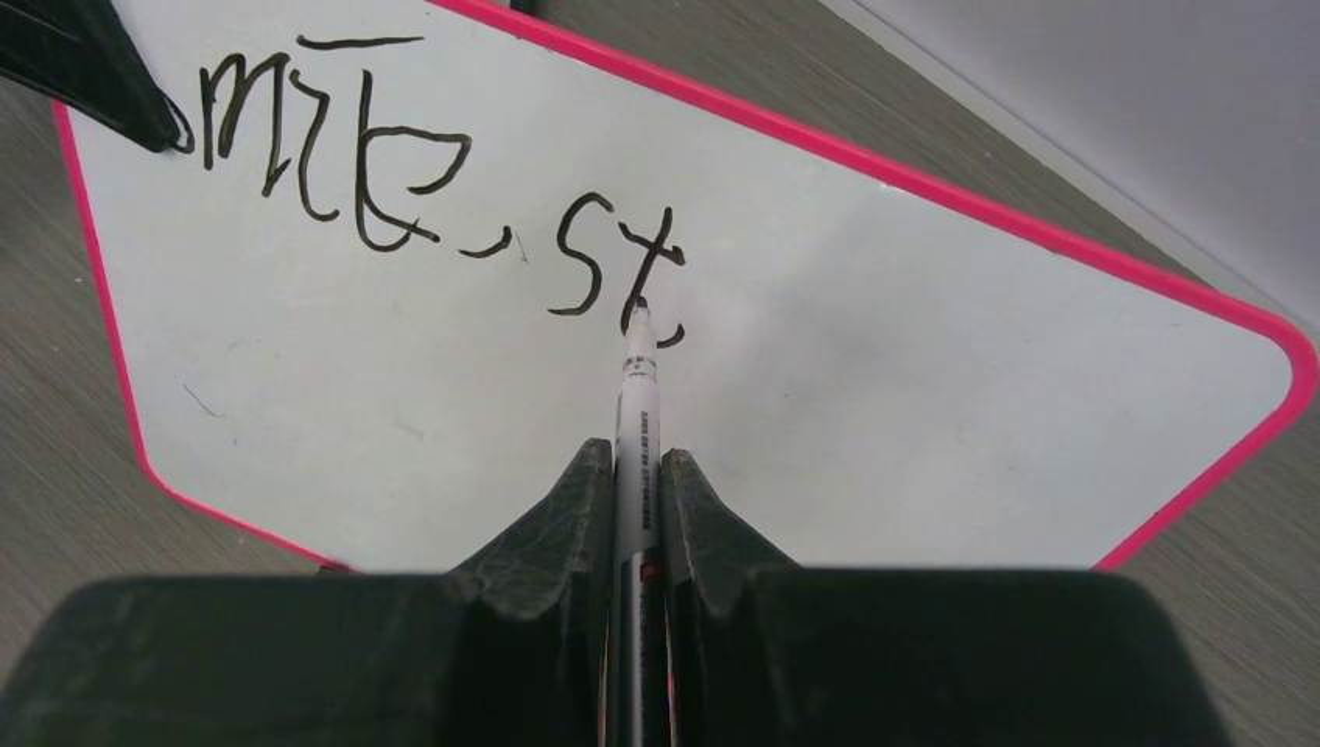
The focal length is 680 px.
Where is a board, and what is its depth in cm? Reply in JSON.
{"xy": [964, 396], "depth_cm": 22.2}
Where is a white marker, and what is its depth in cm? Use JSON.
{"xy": [638, 662], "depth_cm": 9.4}
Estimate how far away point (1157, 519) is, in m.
0.230
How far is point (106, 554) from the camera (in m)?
0.391
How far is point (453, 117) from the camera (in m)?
0.209
